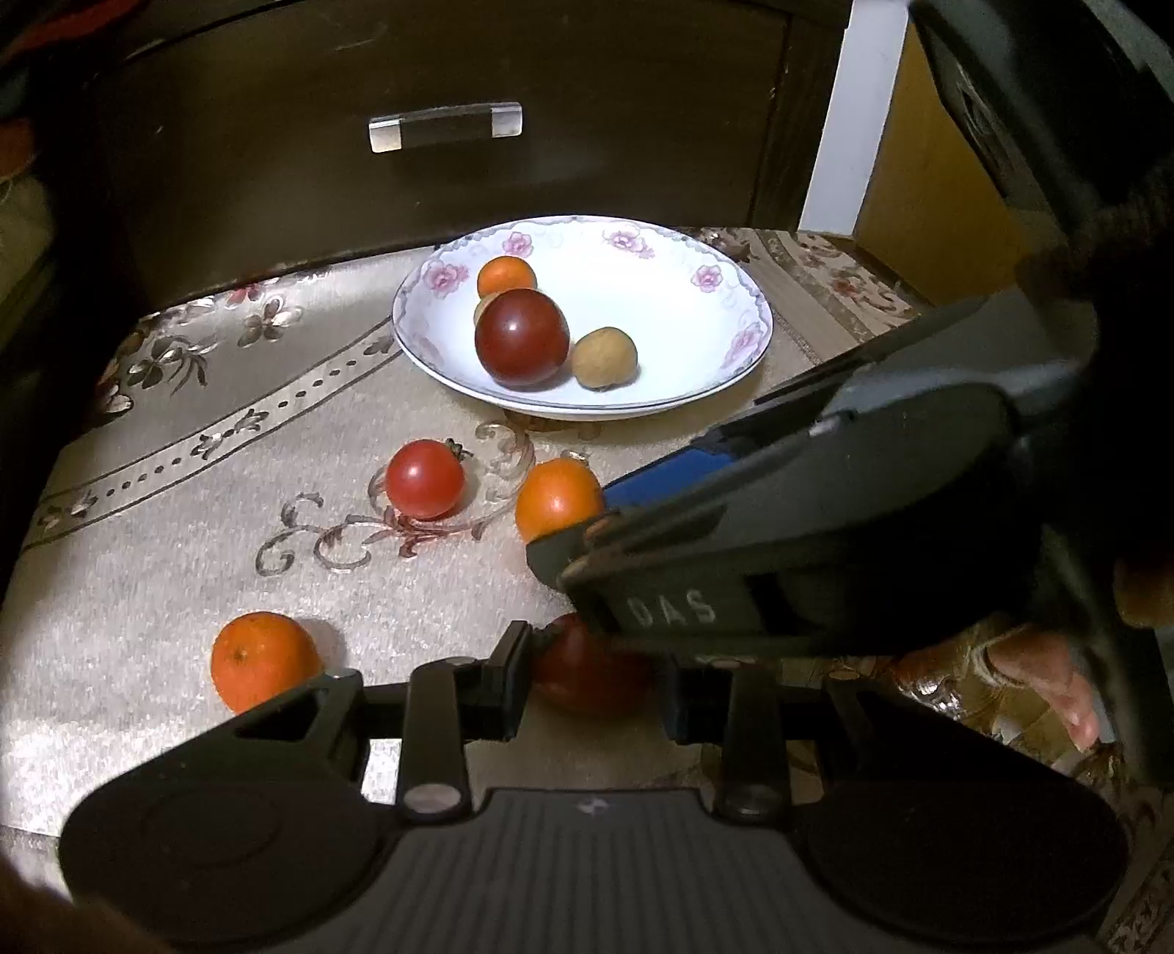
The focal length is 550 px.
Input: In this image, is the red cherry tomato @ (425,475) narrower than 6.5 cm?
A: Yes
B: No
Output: A
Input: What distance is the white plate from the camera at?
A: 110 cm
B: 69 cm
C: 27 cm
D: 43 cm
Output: C
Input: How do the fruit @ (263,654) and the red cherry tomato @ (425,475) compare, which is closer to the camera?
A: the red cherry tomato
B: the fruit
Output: B
